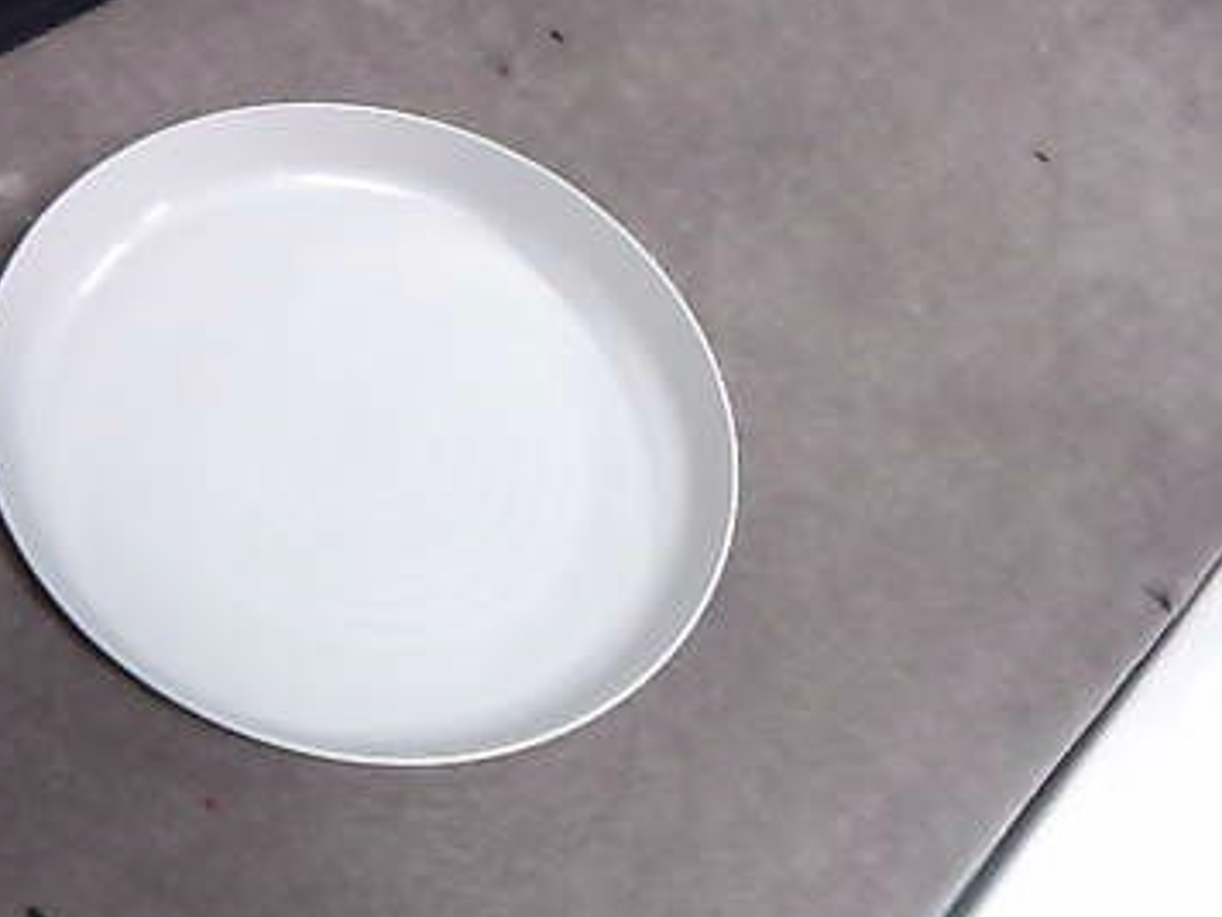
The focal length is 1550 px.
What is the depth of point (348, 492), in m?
0.393
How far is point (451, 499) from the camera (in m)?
0.402
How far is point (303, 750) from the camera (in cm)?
35.7
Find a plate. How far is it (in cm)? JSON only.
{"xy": [355, 424], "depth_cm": 40.1}
